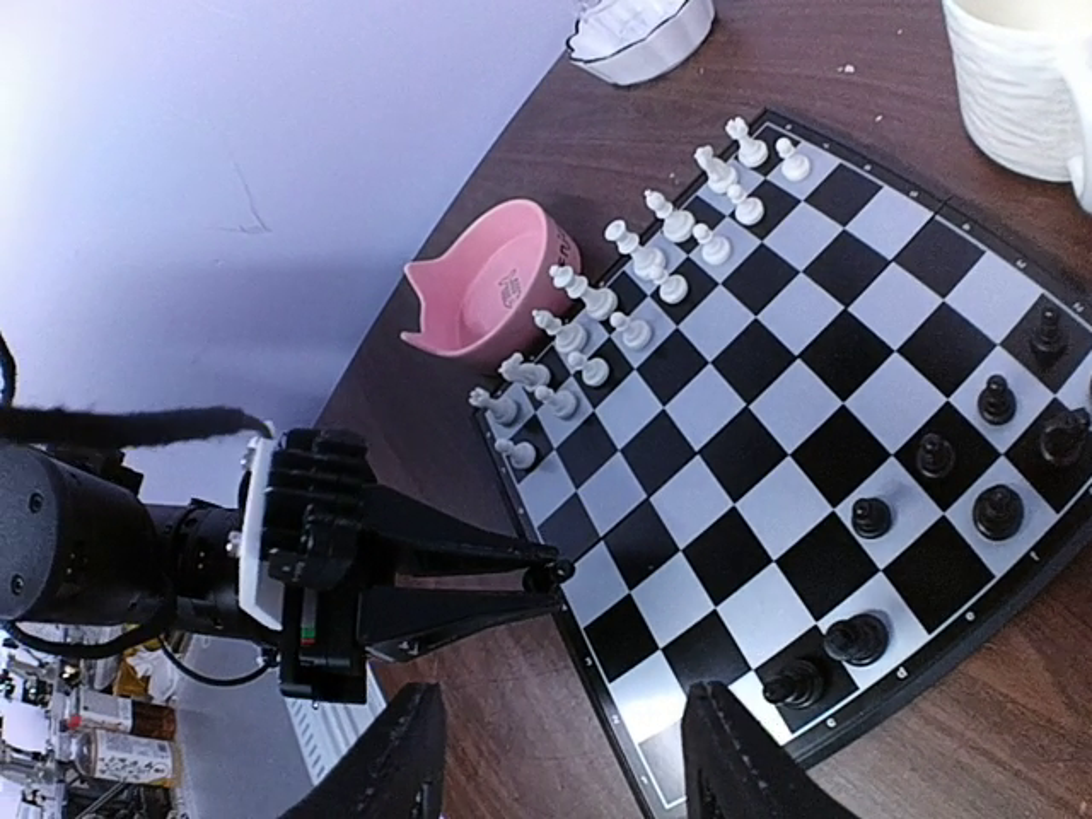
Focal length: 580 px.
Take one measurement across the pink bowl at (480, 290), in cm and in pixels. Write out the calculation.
Real span: about 13.1 cm
Edge pixels: (411, 343), (569, 239)
Apparent span = sqrt((569 - 411)^2 + (343 - 239)^2) = 189 px
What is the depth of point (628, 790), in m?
0.229
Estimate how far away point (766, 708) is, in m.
0.192
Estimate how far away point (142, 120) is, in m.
0.415
